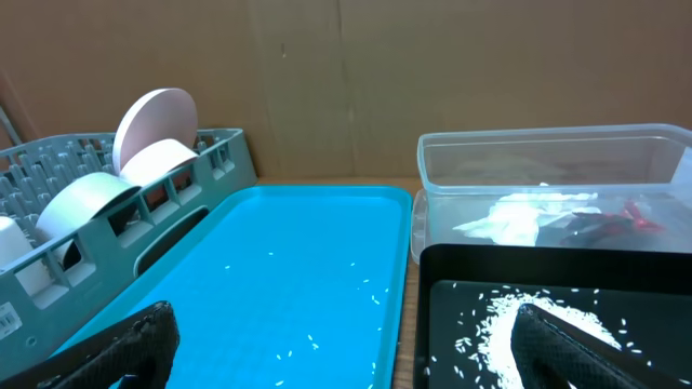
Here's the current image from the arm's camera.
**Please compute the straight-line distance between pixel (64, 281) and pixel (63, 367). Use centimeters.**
35.2

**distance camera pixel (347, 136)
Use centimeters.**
62.3

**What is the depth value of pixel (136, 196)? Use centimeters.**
41.5

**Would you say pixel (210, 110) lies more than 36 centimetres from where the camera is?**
yes

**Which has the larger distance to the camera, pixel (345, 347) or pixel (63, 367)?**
pixel (345, 347)

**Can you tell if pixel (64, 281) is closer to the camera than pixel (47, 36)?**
yes

